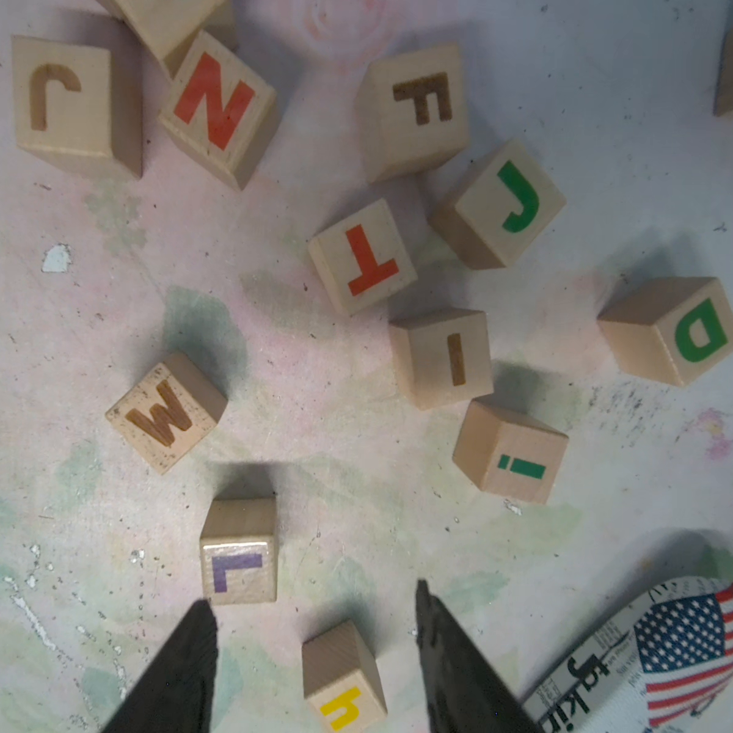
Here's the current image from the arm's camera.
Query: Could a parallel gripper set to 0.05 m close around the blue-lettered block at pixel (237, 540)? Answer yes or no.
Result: yes
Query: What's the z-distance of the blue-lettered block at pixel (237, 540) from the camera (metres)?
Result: 0.164
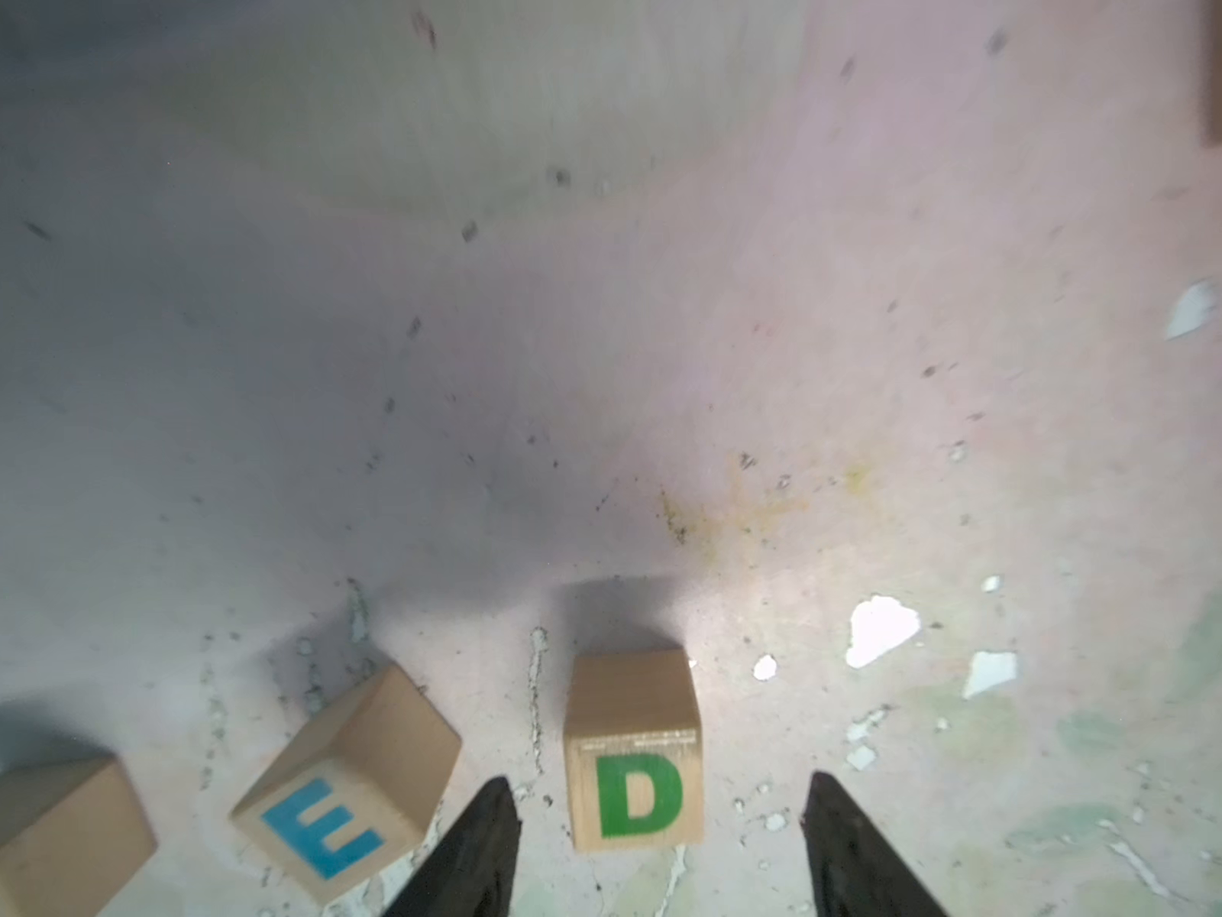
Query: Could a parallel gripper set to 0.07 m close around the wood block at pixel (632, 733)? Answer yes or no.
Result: yes
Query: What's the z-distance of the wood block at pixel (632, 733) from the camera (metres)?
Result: 0.105
